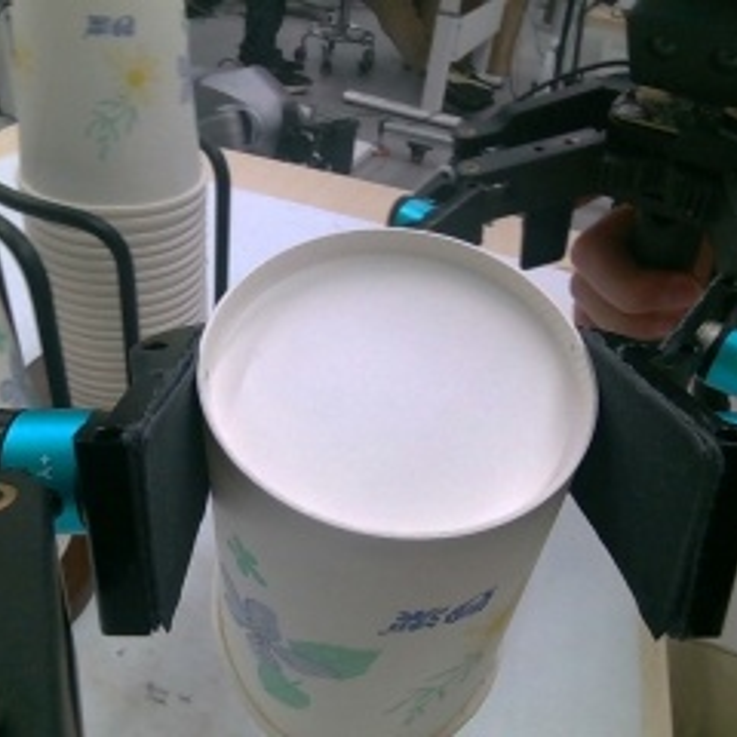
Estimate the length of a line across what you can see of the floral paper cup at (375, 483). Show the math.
Physical size ≈ 4.5 cm
Endpoints: (213, 483), (563, 483)
Apparent size = 563 - 213 = 350 px
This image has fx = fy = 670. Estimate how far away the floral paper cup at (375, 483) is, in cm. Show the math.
Distance from the camera = focal length * physical size / apparent size = 670 * 4.5 / 350 = 8.6 cm
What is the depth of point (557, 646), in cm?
25.6
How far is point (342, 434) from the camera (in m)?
0.09
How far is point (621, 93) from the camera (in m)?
0.22
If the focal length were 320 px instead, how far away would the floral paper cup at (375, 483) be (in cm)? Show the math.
Distance from the camera = focal length * physical size / apparent size = 320 * 4.5 / 350 = 4.1 cm
